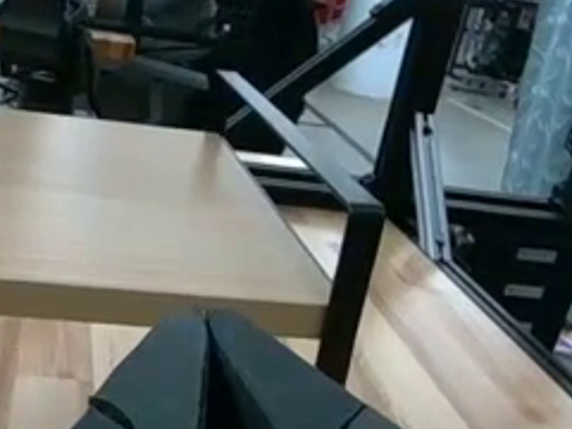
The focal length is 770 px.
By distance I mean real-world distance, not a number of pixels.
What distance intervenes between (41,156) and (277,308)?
148mm

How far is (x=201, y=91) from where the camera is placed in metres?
0.725

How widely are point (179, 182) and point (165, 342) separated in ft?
0.760

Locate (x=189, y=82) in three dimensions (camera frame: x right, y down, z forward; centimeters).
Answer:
(-9.1, -12.3, 71.1)

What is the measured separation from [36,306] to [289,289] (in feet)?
0.241

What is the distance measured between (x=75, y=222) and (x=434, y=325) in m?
0.381

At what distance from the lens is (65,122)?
0.367 metres

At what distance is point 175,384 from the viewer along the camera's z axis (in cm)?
7.8

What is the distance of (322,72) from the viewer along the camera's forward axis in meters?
0.746

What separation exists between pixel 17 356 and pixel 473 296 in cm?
38.0

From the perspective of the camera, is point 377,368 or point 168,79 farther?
point 168,79

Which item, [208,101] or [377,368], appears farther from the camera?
[208,101]

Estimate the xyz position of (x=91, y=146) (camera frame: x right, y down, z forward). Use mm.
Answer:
(-89, -31, 342)

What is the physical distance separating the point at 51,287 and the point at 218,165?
150mm

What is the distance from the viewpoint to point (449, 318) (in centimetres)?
60.1

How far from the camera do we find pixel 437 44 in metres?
0.758

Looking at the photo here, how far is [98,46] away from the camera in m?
0.689

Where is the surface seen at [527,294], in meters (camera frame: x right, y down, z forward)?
(0.249, 0.084, 0.872)

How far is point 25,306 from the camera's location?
0.213 meters

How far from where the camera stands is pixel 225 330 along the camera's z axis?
95 mm
